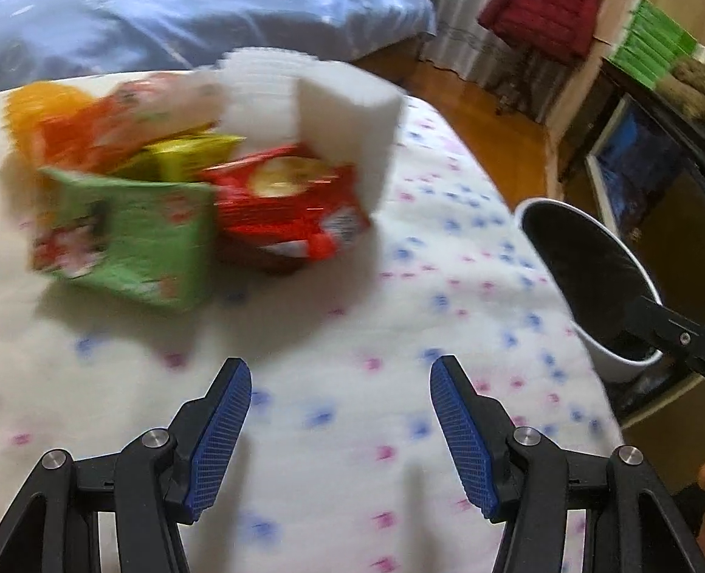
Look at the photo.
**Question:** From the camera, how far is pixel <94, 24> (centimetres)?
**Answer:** 32.1 cm

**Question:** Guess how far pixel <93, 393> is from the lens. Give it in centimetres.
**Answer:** 12.8 cm

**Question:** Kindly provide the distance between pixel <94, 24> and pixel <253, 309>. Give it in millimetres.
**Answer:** 483 mm

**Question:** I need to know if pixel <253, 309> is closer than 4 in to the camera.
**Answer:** nope

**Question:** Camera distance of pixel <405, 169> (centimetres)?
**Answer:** 28.4 cm

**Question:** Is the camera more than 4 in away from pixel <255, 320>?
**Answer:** yep

